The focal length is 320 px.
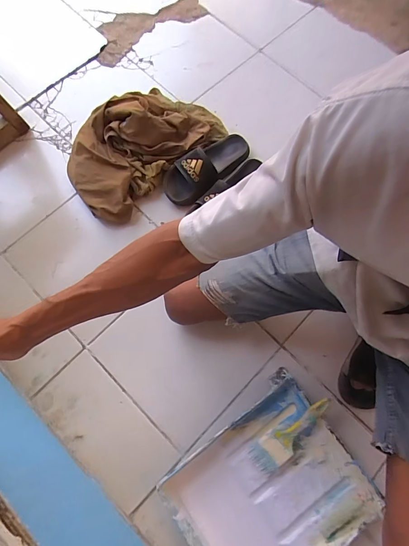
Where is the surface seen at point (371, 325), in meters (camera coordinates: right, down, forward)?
(0.256, 0.081, 0.491)

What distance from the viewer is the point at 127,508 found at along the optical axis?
2.162ft

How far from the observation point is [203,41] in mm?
964

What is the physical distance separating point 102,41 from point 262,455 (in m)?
1.279

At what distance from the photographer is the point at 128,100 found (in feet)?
2.582

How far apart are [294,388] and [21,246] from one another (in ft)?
2.378

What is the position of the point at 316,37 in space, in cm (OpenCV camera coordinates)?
(36.2, -76.2, 103.8)

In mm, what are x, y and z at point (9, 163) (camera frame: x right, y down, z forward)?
(-534, -300, 875)

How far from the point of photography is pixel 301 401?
0.669 metres

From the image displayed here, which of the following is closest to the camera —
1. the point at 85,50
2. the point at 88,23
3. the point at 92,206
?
the point at 92,206

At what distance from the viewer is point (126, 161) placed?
80.1 centimetres

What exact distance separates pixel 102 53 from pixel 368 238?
1.029m

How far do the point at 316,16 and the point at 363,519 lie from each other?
1.394 metres

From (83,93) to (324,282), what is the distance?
2.963 ft

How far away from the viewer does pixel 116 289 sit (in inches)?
15.56

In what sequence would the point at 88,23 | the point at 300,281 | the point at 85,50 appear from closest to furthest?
the point at 300,281 < the point at 88,23 < the point at 85,50

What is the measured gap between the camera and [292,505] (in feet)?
2.118

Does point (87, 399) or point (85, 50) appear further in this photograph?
point (85, 50)

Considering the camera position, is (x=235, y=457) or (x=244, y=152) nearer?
(x=235, y=457)

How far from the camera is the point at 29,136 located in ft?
2.879

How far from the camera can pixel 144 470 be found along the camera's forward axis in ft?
2.229

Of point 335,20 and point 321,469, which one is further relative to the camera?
point 335,20

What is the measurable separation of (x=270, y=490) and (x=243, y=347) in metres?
0.299
